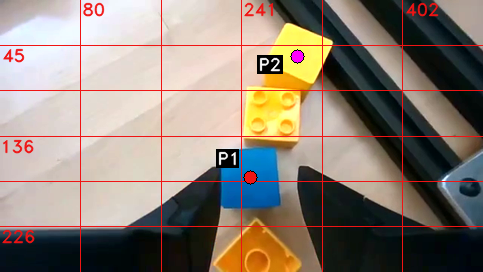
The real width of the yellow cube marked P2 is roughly 3.1cm.
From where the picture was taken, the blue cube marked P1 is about 12.9cm away.
